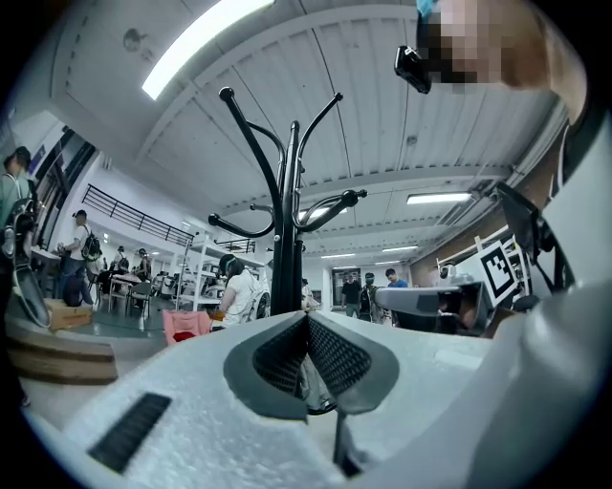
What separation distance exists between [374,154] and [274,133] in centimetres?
123.1

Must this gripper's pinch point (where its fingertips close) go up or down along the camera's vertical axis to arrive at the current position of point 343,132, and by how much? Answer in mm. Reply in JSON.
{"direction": "up", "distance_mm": 1260}

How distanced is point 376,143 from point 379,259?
3.03 meters

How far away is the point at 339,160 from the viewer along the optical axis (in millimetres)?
1716

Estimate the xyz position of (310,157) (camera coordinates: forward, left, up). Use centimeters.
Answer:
(167.8, -5.7, 108.2)

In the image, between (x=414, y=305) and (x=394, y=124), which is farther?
(x=394, y=124)

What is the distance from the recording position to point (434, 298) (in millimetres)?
122

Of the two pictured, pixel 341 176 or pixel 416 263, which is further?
pixel 416 263

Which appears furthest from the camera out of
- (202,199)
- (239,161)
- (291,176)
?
(202,199)

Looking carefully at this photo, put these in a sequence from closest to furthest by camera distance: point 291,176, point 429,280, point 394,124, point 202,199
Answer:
point 291,176
point 394,124
point 202,199
point 429,280

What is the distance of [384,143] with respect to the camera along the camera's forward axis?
4.592ft

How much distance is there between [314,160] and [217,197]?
188.3 cm

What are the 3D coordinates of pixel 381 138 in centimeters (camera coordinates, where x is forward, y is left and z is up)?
(134.9, -87.2, 119.7)

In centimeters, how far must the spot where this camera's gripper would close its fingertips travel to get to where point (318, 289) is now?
379.7

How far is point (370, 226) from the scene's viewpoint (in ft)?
10.60

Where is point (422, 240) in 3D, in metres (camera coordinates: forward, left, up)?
(3.455, -3.312, 0.047)

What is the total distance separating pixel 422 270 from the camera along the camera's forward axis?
347.9 centimetres

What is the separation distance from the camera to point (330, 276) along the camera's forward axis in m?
3.98

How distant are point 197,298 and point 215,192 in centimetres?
178.1

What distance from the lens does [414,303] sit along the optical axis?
13.3 cm

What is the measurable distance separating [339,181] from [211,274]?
253.0cm

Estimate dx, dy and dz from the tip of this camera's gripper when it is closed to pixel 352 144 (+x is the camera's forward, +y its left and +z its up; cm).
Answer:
(136.1, -54.2, 120.5)

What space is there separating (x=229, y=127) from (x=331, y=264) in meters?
3.62

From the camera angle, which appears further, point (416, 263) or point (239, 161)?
point (416, 263)

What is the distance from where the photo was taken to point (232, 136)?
4.333ft

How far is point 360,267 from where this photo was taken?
3.87m

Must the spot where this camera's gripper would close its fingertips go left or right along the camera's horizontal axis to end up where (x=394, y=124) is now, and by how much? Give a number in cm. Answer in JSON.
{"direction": "right", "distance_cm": 94.9}
